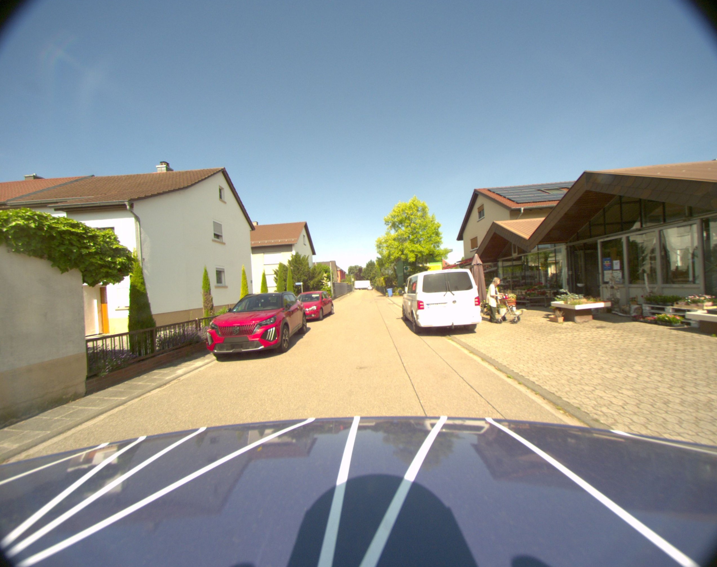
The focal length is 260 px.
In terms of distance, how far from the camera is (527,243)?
11300 millimetres

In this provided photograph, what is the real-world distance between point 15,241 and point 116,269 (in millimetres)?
1207

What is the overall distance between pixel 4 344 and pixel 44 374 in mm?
636

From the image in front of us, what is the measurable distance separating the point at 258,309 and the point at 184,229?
839 cm

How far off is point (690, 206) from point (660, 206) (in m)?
0.60

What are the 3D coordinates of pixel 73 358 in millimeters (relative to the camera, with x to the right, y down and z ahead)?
(-4443, 1177, 3966)

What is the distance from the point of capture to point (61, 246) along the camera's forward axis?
3744 mm

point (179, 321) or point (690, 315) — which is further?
point (179, 321)

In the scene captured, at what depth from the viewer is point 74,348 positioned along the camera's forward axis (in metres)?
3.98

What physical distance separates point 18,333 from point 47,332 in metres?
0.32

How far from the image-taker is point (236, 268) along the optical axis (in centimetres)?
1708

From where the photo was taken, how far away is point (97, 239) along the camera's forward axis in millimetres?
4409

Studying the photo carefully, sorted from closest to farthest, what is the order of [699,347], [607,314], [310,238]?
[699,347] < [607,314] < [310,238]

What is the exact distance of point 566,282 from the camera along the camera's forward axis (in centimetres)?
1122

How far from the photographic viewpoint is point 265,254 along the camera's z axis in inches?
1238

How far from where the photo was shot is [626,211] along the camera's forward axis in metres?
9.32

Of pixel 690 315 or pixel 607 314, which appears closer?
pixel 690 315

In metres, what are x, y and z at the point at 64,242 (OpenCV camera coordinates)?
(-4.28, -0.60, 3.73)

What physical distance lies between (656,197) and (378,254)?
2641 cm

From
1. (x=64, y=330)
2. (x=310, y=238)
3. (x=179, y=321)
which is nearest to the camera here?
(x=64, y=330)

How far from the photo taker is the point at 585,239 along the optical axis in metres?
10.7

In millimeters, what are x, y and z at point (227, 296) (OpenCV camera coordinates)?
(-8112, 823, 15815)

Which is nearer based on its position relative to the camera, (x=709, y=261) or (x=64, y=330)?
(x=64, y=330)
